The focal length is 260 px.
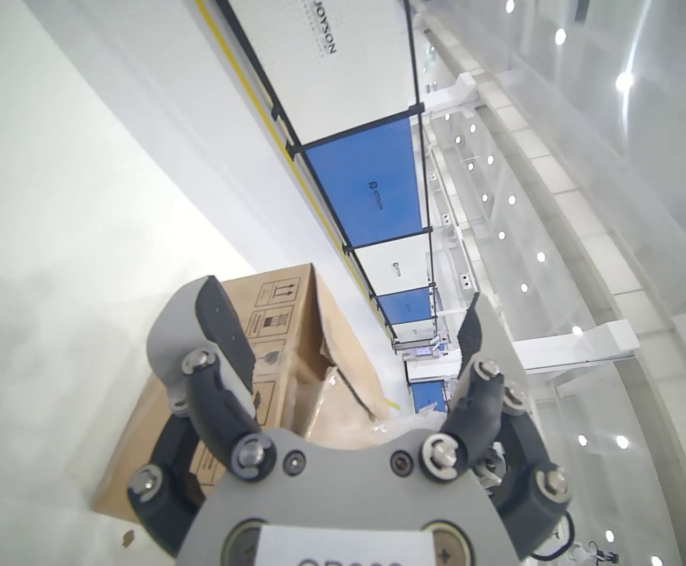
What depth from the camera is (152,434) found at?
0.202m

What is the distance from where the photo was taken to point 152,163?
0.943 ft

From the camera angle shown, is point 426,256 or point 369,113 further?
point 426,256

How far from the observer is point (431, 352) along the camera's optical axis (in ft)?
24.225

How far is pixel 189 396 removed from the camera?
0.069 m

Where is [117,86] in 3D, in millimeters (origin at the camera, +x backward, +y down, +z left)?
(-809, -682, 804)

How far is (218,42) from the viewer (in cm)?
144.3

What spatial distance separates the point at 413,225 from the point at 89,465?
3173mm

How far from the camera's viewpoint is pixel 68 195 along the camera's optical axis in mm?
205

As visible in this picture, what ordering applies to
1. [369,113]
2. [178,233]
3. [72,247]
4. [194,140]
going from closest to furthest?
1. [72,247]
2. [178,233]
3. [194,140]
4. [369,113]

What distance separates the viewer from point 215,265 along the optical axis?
14.37 inches

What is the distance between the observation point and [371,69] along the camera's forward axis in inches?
68.87

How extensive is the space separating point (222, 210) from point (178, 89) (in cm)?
56.0

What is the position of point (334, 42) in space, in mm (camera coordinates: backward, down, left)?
(-1608, -1586, 103)

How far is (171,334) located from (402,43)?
2.271 metres

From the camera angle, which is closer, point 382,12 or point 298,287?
point 298,287

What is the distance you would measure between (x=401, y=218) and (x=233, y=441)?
10.156 feet

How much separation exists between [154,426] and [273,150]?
210.9cm

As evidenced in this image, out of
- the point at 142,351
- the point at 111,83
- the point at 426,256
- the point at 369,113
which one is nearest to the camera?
the point at 142,351

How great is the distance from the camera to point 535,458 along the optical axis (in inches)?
2.62

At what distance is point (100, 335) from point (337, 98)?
2.223 m

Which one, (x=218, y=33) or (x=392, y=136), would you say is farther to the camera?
(x=392, y=136)

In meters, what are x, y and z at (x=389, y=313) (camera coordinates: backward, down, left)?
(-5.154, 0.607, -0.824)
